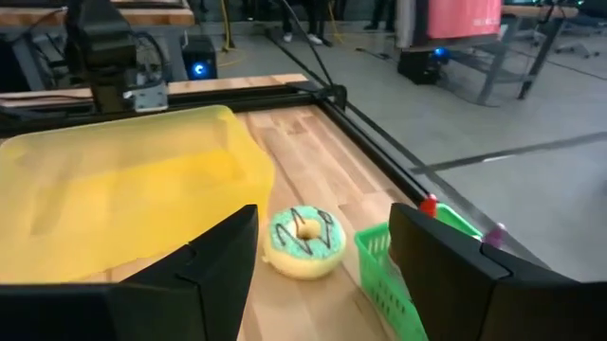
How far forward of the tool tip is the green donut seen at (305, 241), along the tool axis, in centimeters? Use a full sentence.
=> The axial distance from the jaws to the green donut seen at (305, 241) is 16.1 cm.
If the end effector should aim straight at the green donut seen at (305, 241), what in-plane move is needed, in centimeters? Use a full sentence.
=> In the plane at right angles to the fingers, the tool must move to align with the green donut seen at (305, 241) by 0.7 cm left and 11.8 cm down.
